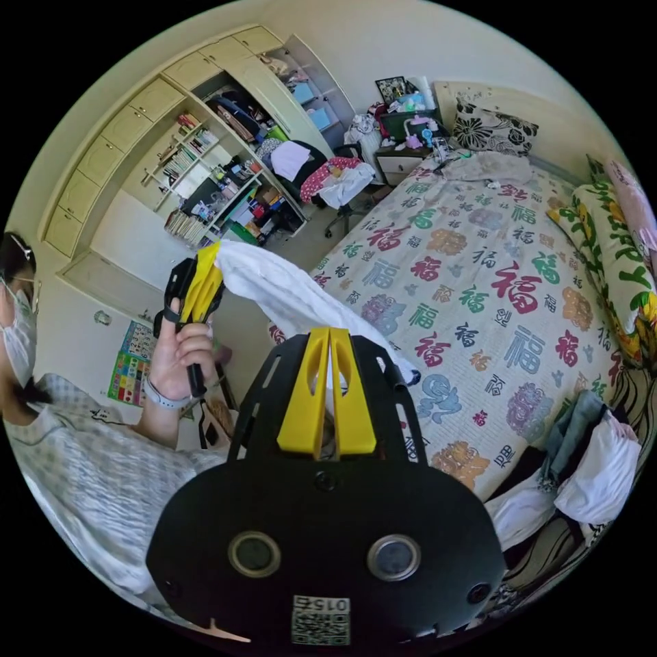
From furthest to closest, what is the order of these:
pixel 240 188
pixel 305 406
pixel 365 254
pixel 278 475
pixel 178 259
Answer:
pixel 178 259, pixel 240 188, pixel 365 254, pixel 305 406, pixel 278 475

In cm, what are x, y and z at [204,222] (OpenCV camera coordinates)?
(-123.2, -108.9, 147.9)

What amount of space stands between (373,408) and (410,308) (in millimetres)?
613

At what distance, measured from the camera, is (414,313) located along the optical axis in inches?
23.76

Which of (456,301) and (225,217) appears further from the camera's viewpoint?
(225,217)

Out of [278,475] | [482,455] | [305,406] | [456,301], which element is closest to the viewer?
[278,475]

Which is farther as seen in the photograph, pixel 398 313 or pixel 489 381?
pixel 398 313

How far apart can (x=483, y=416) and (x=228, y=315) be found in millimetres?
2360

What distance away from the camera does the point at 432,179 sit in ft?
2.565

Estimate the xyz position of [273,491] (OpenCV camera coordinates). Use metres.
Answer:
(-0.016, 0.043, 0.041)

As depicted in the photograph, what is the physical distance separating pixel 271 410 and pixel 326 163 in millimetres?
1699

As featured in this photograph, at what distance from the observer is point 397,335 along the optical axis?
1.992ft

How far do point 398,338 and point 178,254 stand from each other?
95.89 inches

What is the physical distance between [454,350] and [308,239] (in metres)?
1.714

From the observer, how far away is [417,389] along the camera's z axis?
1.689ft

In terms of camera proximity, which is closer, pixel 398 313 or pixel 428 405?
pixel 428 405

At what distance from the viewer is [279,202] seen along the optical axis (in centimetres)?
165.7

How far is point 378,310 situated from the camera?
675mm

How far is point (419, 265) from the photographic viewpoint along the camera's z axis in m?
0.654

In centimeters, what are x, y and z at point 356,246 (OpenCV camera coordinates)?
(12.8, -41.0, 85.2)

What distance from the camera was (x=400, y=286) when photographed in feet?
2.189

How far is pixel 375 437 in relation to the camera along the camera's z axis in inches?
2.36

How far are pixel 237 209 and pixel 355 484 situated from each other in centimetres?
232.8
